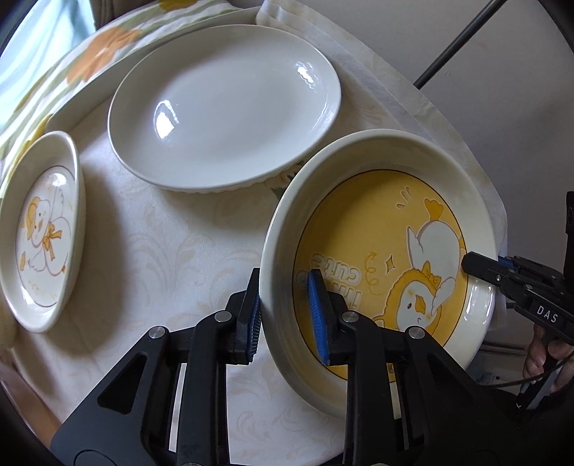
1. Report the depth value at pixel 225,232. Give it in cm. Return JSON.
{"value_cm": 13.8}
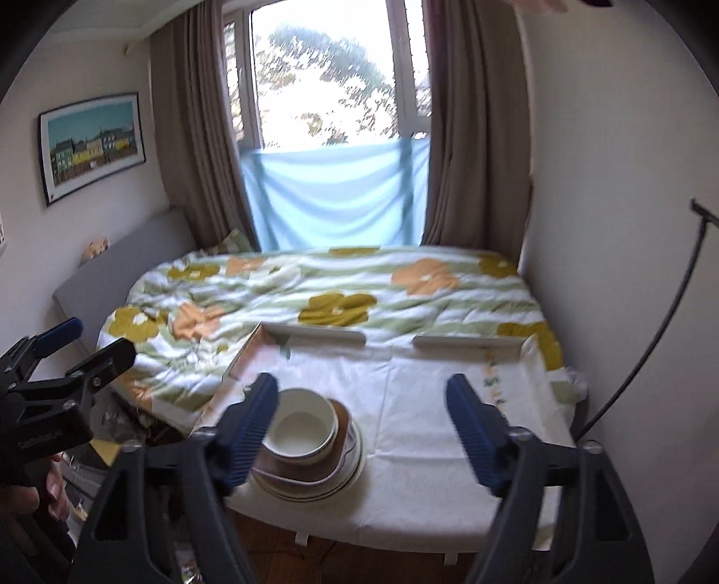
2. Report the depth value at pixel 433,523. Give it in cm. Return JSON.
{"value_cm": 28.1}
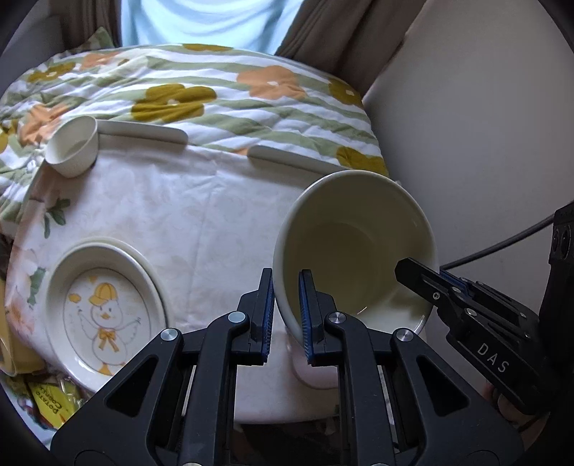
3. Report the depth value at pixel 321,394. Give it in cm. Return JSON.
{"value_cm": 21.7}
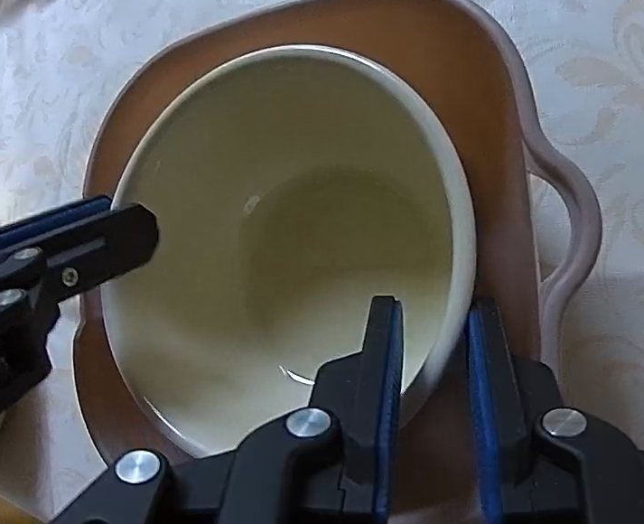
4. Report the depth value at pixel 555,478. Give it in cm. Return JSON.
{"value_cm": 6.9}
